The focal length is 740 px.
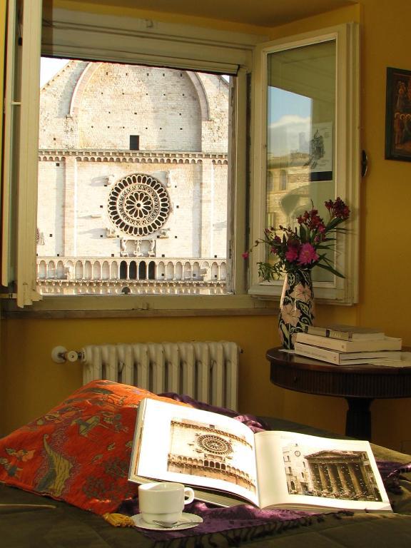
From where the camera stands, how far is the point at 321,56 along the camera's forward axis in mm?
3369

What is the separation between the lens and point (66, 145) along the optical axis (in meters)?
19.8

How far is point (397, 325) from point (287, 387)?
81 cm

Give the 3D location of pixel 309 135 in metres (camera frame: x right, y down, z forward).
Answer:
(0.48, -0.64, 3.40)

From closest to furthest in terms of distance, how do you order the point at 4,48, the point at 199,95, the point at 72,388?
the point at 4,48 < the point at 72,388 < the point at 199,95

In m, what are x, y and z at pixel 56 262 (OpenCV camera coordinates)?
(-0.96, -0.07, 4.74)

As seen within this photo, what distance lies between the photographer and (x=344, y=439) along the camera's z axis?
71.9 inches

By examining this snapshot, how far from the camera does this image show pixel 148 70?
22.3 metres

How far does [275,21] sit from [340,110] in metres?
0.59

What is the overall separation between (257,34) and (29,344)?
1821mm

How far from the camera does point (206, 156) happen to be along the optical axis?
78.5ft

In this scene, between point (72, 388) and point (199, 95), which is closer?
point (72, 388)

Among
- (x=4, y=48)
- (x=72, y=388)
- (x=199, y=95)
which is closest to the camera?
(x=4, y=48)

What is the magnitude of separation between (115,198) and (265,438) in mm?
23984

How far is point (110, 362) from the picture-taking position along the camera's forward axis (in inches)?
122

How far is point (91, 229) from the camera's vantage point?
23.4 metres

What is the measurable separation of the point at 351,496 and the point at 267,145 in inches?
92.6

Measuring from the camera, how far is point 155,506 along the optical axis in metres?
1.16

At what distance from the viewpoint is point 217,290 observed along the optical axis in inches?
149

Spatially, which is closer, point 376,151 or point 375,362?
point 375,362

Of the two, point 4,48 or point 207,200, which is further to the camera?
point 207,200

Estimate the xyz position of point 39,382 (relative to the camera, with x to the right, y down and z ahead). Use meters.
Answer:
(-0.71, 0.46, 3.13)

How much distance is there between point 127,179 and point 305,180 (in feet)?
76.4
